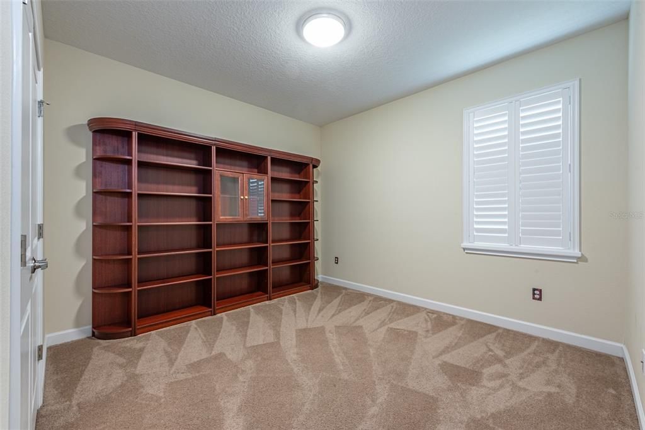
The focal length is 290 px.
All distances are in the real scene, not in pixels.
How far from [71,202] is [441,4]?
358 centimetres

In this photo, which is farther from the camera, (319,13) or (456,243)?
(456,243)

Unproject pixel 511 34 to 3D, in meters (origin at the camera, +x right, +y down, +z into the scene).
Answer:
(1.63, -1.56, 2.47)

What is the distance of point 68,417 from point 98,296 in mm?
1373

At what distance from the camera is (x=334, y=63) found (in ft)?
9.73

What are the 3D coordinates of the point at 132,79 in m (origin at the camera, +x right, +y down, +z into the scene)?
(-2.01, -1.43, 3.02)

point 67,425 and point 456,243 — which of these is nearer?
point 67,425

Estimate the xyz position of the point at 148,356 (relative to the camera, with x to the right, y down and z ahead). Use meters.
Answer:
(-1.42, 1.15, 2.33)

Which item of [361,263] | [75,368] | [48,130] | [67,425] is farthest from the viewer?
[361,263]

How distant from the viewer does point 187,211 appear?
3363 millimetres

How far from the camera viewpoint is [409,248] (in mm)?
3725

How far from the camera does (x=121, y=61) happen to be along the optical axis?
2.93 m

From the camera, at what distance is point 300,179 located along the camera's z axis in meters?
4.30

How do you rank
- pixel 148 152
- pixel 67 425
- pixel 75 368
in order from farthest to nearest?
pixel 148 152 > pixel 75 368 > pixel 67 425

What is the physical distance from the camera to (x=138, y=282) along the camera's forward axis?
295cm

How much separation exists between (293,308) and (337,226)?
5.40 ft

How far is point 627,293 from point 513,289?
79 centimetres

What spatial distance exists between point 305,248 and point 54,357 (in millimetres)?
2958

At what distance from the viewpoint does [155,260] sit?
3.11m

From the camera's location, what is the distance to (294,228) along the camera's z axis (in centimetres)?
457

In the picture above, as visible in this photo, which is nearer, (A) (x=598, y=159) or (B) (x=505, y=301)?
(A) (x=598, y=159)

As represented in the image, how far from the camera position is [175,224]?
3018mm

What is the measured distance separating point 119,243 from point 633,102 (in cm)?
444
